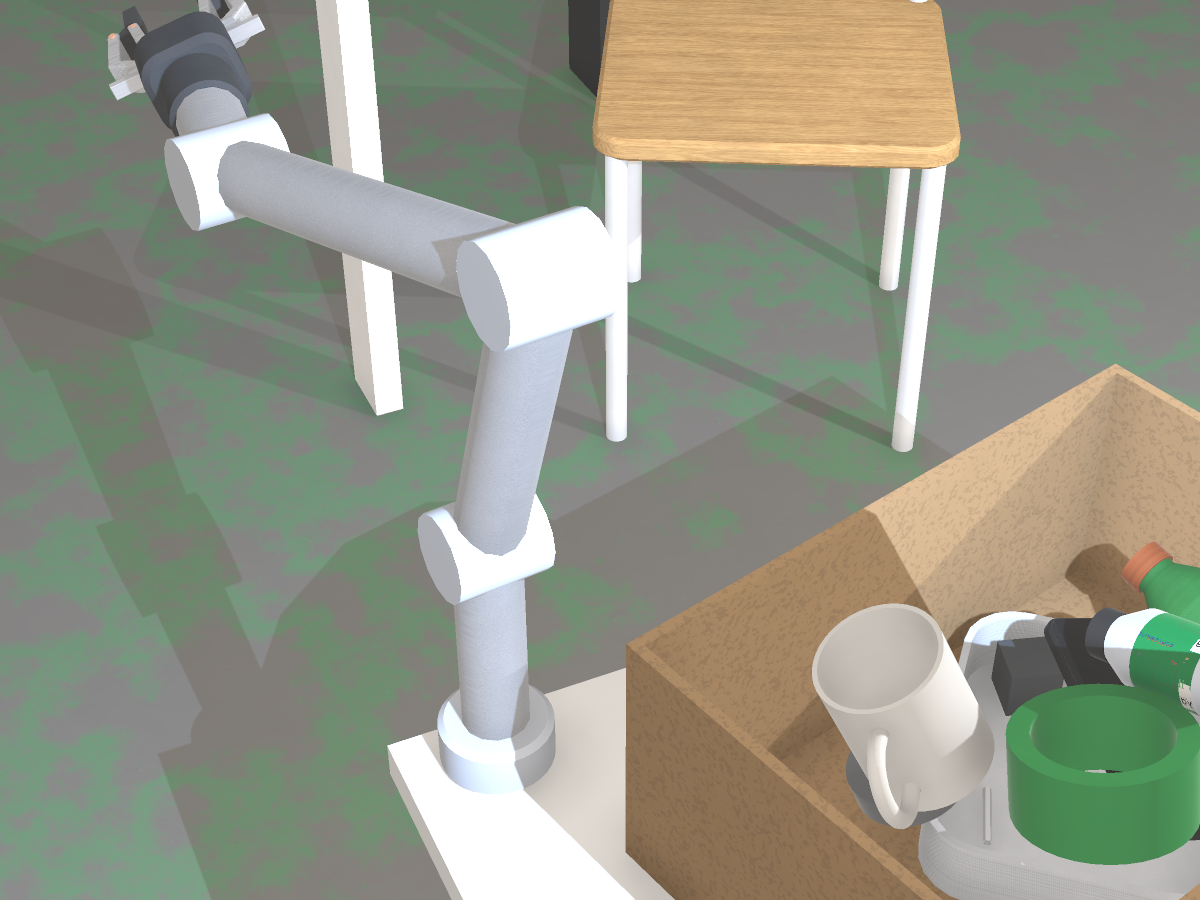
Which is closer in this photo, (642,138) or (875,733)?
(875,733)

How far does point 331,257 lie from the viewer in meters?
2.98

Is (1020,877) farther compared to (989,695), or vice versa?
(989,695)

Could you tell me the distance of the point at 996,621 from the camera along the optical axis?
4.081 ft

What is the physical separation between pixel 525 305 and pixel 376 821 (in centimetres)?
132.8

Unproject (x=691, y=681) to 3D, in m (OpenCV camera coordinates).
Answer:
(0.051, 0.129, 1.096)

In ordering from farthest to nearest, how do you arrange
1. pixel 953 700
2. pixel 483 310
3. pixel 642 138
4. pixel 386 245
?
pixel 642 138, pixel 953 700, pixel 386 245, pixel 483 310

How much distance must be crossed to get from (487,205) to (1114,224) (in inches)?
38.30

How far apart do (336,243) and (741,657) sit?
0.33 metres

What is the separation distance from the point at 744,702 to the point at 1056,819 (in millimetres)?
202

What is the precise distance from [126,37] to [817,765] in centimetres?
64.7

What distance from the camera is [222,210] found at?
44.05 inches

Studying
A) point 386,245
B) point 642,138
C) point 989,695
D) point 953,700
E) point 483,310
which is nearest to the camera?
point 483,310

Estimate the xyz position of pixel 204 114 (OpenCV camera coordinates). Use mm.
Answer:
(-232, -196, 1153)

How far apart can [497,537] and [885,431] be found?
1.64 m

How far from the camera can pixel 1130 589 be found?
1.31 metres

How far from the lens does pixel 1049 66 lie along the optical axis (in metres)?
3.44

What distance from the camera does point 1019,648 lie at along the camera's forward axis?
1.23 metres

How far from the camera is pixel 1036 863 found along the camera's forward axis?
3.576ft

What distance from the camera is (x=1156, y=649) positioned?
1.07 meters

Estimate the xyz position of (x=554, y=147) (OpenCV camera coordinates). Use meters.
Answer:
(-0.075, -0.496, 3.231)

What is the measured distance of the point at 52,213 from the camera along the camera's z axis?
10.108 ft
